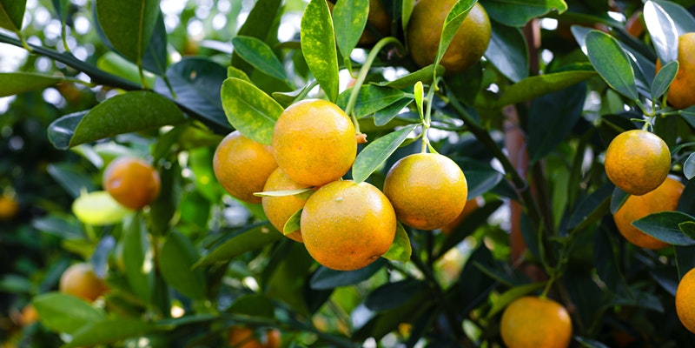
[request] Can you tell me whether the orange located at column 347, row 224 or the leaf located at column 115, row 118 is closer to the camera?
[reply] The orange
[request] How much distance separates the camera from the surface at column 380, row 237, in cm? Roughly is fine.
[reply] 42 cm
[request] In this picture, how far from the camera is the surface at column 321, row 172, in cm? Roughly is fine.
[reply] 43 cm
